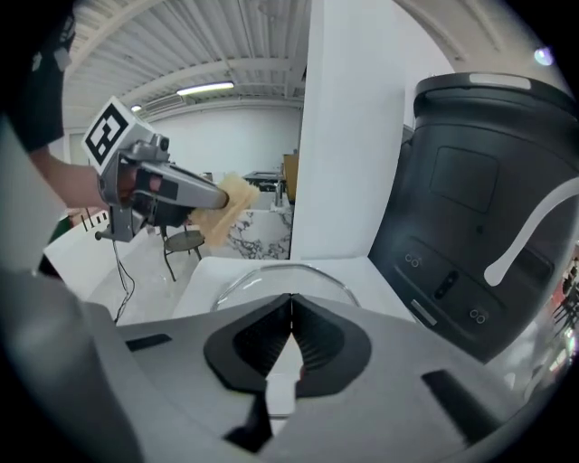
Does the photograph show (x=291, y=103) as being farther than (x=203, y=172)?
No

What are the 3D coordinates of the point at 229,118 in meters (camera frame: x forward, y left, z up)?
(3.043, 1.774, 3.022)

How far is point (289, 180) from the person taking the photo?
1457mm

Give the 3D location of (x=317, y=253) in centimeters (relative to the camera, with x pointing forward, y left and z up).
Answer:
(41.2, -7.6, -8.5)

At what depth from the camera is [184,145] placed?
10.381 ft

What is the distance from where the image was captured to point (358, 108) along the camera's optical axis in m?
0.239

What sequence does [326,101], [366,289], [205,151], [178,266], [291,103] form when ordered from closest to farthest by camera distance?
1. [326,101]
2. [366,289]
3. [178,266]
4. [291,103]
5. [205,151]

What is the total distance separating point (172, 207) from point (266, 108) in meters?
4.363

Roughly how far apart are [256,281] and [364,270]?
293mm

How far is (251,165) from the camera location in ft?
11.993

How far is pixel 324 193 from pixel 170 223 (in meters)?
0.310

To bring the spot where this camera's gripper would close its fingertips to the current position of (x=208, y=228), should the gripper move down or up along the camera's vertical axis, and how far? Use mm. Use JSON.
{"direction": "up", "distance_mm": 51}

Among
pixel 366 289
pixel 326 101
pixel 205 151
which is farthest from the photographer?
pixel 205 151

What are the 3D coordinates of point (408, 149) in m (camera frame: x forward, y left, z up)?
(0.311, -0.357, 0.237)

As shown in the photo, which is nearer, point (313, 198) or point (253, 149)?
point (313, 198)

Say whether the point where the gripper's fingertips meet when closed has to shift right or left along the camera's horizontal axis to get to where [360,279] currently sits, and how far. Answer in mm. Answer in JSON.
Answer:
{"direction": "right", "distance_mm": 187}

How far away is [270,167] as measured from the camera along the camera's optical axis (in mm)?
3736

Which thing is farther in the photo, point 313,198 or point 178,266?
point 178,266

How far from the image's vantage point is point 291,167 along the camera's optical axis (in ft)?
4.614

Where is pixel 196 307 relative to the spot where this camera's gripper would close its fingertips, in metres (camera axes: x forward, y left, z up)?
(0.117, 0.191, -0.114)

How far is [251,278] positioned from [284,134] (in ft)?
13.375

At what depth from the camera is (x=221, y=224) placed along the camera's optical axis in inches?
5.93

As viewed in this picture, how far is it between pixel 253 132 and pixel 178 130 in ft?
8.083

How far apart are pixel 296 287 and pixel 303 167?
362 mm

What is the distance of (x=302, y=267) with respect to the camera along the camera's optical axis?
35.2 cm

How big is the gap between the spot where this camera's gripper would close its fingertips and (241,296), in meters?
0.228

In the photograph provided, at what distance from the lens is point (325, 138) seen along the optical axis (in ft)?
0.887
